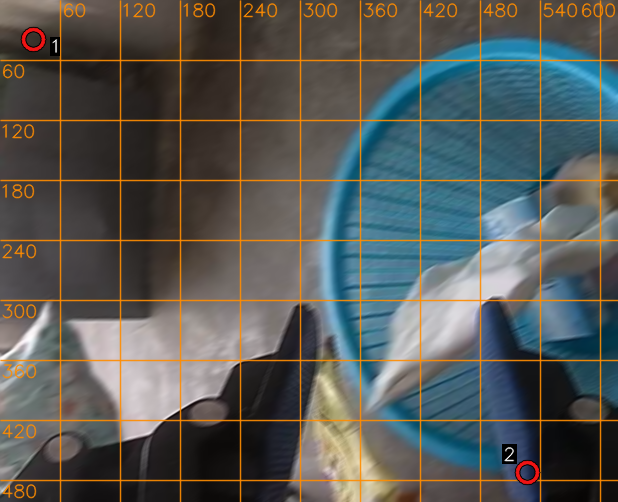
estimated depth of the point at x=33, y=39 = 1040 mm.
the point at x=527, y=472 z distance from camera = 70 mm.
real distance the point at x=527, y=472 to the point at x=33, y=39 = 1336 mm.
